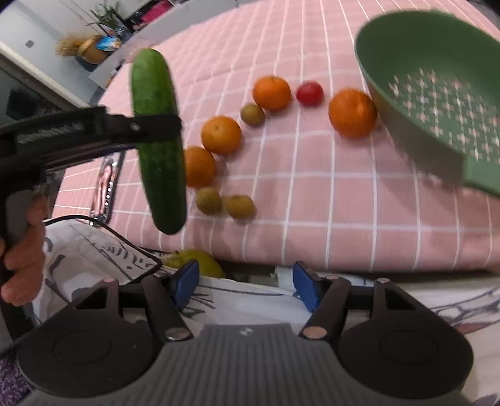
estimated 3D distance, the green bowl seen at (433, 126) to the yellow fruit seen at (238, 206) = 0.212 meters
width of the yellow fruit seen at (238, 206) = 0.029 meters
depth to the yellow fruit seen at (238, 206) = 0.212 meters
